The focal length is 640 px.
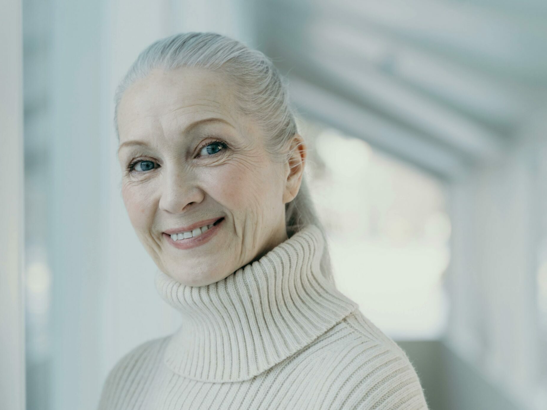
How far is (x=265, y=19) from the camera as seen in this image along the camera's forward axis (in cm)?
381

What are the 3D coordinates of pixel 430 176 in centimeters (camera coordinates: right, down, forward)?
(173, -31, 705)

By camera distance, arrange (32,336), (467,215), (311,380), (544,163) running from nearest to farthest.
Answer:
(311,380) < (32,336) < (544,163) < (467,215)

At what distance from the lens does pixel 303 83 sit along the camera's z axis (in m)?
5.34

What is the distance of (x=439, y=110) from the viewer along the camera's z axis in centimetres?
443

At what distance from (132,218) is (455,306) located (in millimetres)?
6008

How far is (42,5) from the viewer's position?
4.22 ft

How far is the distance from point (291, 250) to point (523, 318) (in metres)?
3.73

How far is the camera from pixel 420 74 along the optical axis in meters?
3.83

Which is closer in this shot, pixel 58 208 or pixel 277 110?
pixel 277 110

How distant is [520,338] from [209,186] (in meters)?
3.96

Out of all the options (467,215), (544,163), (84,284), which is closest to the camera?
(84,284)

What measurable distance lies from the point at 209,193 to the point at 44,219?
1.89 feet

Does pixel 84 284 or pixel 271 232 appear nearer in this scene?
pixel 271 232

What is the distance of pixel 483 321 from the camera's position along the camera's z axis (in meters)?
5.47

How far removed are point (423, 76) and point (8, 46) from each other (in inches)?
127

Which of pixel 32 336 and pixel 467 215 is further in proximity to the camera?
pixel 467 215

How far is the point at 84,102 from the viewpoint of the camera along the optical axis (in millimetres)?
1511

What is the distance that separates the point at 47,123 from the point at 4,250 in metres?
0.45

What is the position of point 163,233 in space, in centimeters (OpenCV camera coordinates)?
(-15, 4, 91)

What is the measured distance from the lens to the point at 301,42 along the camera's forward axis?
4.14m

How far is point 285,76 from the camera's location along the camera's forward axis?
3.71 ft

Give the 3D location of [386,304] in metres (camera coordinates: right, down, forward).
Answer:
(1.31, 1.15, 7.41)
